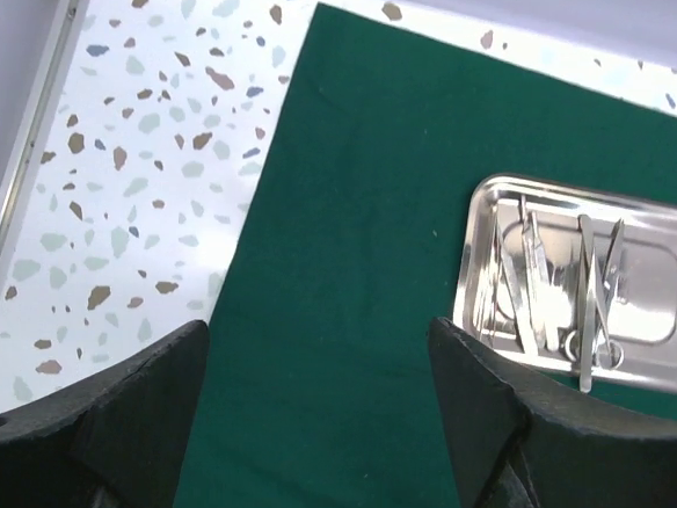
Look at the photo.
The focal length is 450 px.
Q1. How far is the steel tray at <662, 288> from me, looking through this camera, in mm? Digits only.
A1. 405

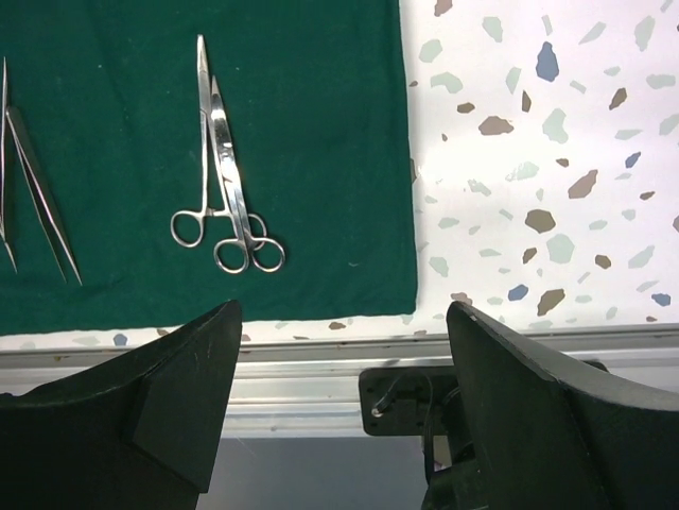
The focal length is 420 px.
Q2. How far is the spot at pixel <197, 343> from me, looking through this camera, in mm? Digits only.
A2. 107

